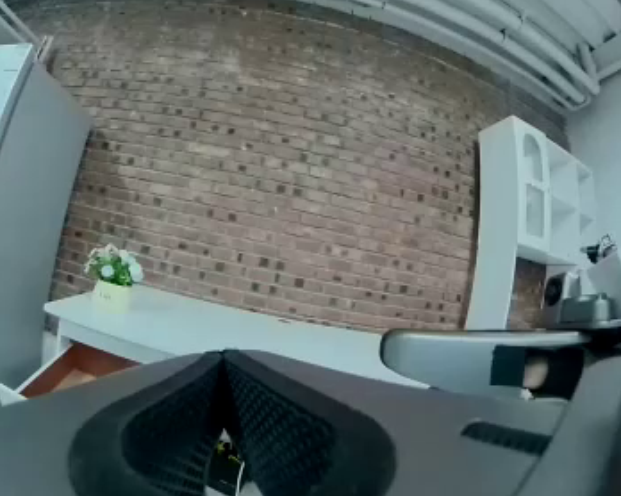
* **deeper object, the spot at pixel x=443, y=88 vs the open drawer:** the spot at pixel x=443, y=88
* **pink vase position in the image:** not in the image
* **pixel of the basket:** can't see any basket
